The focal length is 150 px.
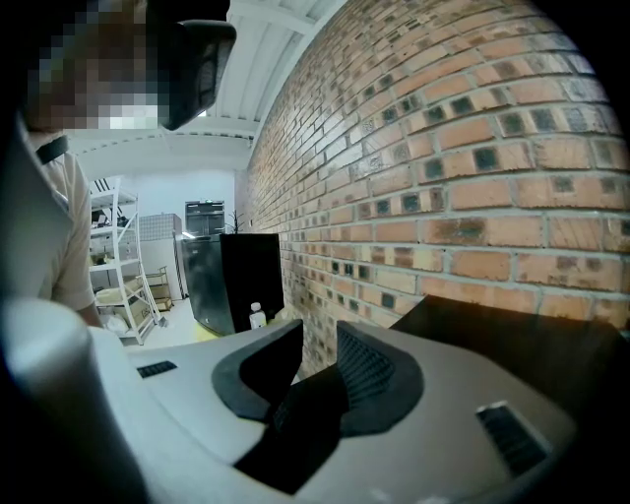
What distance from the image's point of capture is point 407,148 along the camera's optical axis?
0.27 metres

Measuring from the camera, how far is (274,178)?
1.06 metres

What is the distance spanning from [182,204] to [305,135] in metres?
4.80

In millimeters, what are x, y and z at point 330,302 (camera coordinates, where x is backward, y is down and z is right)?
(-588, 226, 58)

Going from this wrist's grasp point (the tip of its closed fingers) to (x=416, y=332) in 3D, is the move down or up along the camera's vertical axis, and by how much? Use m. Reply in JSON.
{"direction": "down", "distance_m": 0.056}

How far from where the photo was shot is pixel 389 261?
1.156ft

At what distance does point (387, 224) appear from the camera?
1.143 ft

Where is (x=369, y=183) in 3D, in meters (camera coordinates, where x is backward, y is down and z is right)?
(-0.378, -0.178, 0.148)

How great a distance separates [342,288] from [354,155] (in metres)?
0.45

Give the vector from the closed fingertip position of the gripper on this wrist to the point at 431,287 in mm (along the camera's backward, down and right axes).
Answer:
(-158, 33, 254)

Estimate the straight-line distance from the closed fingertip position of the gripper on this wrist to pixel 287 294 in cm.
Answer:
97.8

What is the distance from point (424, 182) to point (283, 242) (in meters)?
0.88

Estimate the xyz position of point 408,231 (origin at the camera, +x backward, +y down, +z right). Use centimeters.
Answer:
(-30.4, -3.6, 20.8)

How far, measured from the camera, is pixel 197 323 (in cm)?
67.7

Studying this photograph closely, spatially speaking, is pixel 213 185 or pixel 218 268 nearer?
pixel 218 268

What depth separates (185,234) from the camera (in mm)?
3617

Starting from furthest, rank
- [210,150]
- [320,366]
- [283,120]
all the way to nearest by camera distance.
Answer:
[210,150], [283,120], [320,366]

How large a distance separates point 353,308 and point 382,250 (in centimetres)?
23.0

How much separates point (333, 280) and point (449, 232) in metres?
0.41

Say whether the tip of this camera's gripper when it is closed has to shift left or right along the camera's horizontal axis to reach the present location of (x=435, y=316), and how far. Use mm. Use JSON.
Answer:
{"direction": "right", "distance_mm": 190}

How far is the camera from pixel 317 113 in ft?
1.74

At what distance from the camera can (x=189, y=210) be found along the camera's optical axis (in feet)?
11.54

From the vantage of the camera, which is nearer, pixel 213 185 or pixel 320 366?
pixel 320 366

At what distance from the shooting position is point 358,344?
0.260 ft

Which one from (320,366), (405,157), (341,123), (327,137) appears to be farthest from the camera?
(320,366)

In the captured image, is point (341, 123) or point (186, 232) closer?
point (341, 123)

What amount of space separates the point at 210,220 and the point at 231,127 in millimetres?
3196
